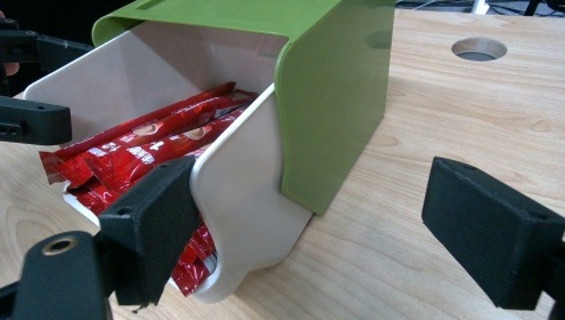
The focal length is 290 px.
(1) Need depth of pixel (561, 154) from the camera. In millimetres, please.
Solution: roughly 202 millimetres
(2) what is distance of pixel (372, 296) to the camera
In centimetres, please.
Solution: roughly 16.3 centimetres
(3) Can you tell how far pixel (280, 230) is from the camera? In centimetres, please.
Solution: roughly 16.3 centimetres
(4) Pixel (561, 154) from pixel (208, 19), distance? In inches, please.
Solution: roughly 9.8 inches
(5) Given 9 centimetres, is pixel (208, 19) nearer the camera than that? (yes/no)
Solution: no
